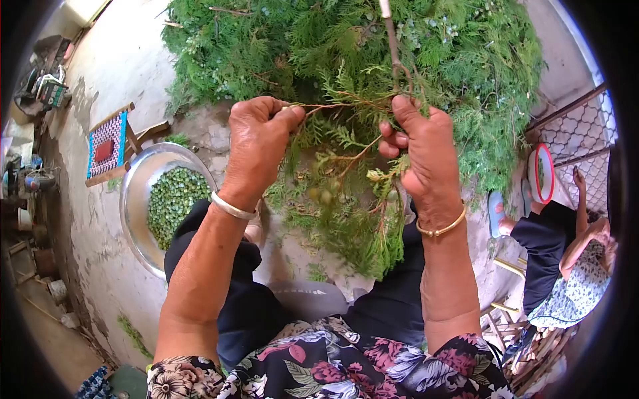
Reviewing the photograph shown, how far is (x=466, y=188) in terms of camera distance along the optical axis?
0.696 m

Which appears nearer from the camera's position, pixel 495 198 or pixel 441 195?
pixel 441 195

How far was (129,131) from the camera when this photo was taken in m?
0.508

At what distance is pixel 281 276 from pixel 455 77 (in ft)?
2.771

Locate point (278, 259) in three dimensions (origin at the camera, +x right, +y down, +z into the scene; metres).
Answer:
(-0.113, 0.237, 0.680)

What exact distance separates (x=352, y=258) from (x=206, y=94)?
77.3 cm

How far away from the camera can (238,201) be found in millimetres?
188

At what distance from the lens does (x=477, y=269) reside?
2.257 ft

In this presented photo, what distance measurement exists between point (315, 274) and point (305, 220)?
0.637 ft

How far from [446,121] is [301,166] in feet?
1.774

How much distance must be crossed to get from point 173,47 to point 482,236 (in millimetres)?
1577

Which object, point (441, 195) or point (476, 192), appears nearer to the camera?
point (441, 195)

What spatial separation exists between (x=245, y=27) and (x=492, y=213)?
3.872 ft

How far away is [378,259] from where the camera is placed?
0.277 m

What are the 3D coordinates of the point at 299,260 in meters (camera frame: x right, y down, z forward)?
(-0.041, 0.237, 0.678)

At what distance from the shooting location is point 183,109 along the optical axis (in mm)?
668

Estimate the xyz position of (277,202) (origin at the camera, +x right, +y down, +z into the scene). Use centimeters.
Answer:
(-11.0, 3.8, 67.5)

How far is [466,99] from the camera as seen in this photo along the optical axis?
38.9 cm

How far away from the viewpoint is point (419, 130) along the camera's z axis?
0.518 feet

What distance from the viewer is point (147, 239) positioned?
1.953 ft
